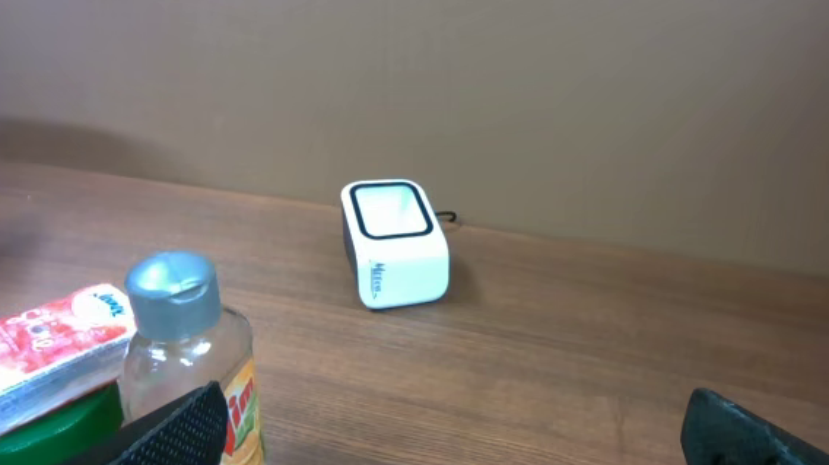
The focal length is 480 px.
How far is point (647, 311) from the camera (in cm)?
48.3
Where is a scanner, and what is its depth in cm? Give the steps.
Location: (394, 242)
Opposite edges: (348, 247), (445, 237)
Size in the image = sqrt((445 - 348)**2 + (247 - 237)**2) = 98 px
Actual size ~ 9.3 cm
Depth = focal length * actual size / size in the image = 480 * 9.3 / 98 = 45.6 cm
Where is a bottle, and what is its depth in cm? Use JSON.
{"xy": [184, 378], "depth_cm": 18.7}
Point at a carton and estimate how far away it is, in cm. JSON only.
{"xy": [51, 357], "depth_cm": 20.9}
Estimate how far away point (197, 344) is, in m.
0.186
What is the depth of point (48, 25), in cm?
64.3
